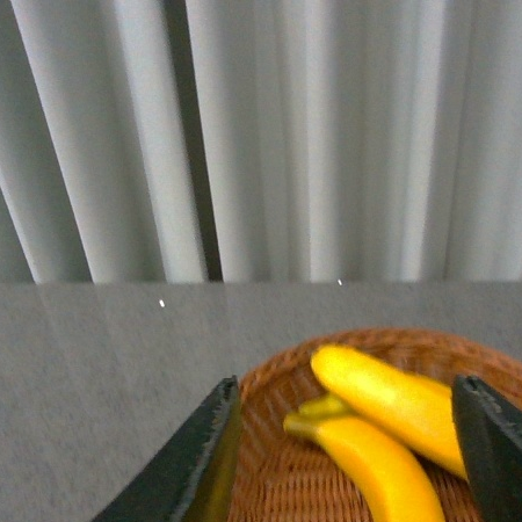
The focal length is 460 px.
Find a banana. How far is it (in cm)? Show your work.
Pixel: (410, 405)
Edge pixels: (383, 427), (414, 374)
Span in pixels = √((414 − 383)² + (427 − 374)²) = 61 px
True span ≈ 4.1 cm
Distance from the camera = focal length × true span ÷ span in pixels = 460 × 4.1 ÷ 61 = 30.9 cm
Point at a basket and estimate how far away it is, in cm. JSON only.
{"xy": [296, 507], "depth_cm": 30.0}
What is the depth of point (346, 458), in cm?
30.2
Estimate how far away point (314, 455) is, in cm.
33.6
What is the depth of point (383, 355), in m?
0.366
